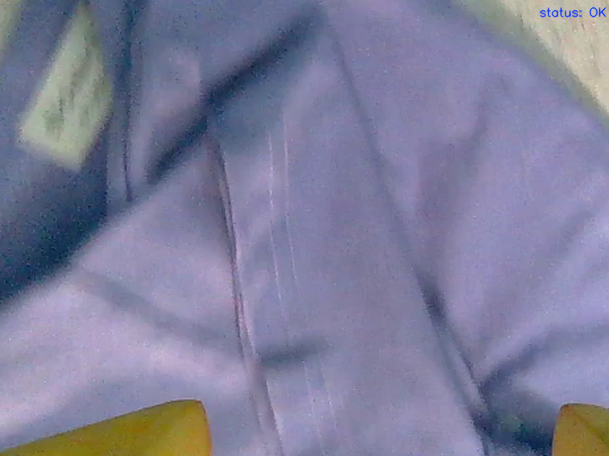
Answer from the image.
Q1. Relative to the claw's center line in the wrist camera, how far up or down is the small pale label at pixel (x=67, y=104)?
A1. 4.4 centimeters up.

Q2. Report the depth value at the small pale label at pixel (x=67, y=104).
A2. Looks like 13.6 centimeters.

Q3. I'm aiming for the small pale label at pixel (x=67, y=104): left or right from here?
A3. I'm going with left.

